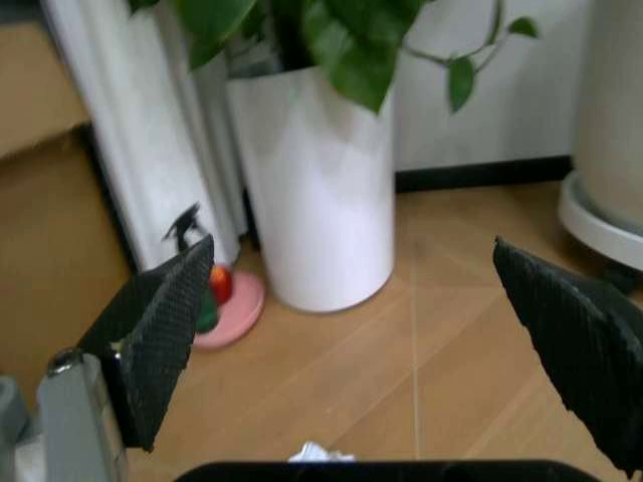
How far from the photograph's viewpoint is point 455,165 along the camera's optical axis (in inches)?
41.67

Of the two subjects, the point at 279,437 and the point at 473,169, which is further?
the point at 473,169

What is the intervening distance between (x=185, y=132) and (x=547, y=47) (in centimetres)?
98.0

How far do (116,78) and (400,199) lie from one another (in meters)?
0.82

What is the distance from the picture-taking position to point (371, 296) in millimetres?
771

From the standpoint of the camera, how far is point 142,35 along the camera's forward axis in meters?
0.67

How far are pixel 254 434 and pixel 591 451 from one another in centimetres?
51.4

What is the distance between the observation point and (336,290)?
2.380 feet

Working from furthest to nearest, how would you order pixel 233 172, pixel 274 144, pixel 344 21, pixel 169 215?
pixel 233 172 > pixel 169 215 > pixel 274 144 > pixel 344 21

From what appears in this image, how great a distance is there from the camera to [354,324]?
0.72 metres

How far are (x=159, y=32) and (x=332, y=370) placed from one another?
2.086ft

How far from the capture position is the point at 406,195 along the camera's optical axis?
1.10 metres

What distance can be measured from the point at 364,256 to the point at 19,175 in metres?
0.73

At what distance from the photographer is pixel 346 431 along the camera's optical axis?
1.785 ft

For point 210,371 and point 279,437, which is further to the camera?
point 210,371

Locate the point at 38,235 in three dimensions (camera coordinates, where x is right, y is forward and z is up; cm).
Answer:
(-60.2, 69.4, 1.2)

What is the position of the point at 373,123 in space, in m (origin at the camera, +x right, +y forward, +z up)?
(0.108, 0.628, 0.174)

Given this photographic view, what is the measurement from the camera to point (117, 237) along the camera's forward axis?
86.5 centimetres

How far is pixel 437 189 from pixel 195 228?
0.78 meters

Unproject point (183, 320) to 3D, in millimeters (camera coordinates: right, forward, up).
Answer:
(-35, 84, -15)

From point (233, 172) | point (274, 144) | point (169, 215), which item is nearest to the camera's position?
point (274, 144)

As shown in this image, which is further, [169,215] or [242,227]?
[242,227]

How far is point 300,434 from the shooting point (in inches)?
21.83
